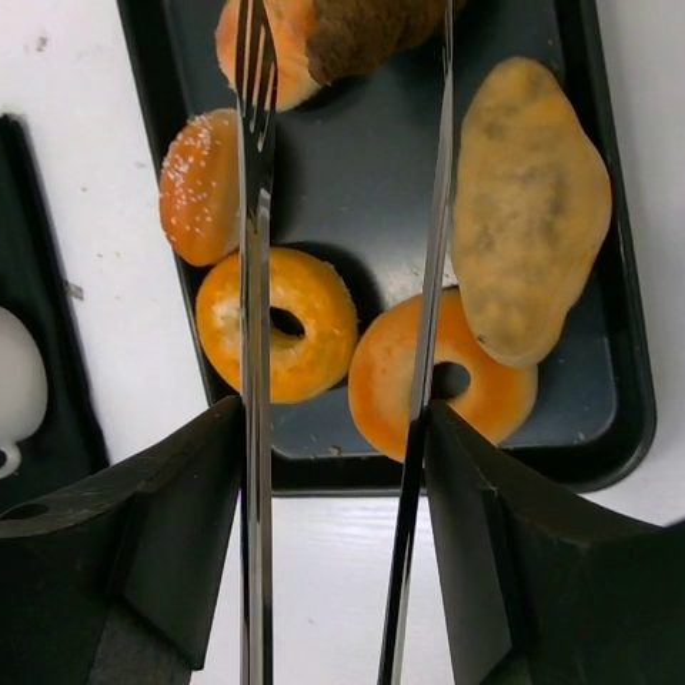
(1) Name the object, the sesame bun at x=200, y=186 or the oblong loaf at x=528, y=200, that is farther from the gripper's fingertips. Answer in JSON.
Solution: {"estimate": "sesame bun"}
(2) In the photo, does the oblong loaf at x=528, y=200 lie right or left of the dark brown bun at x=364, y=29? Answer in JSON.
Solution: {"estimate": "right"}
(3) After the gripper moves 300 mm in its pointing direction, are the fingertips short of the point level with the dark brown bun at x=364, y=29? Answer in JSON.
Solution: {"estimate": false}
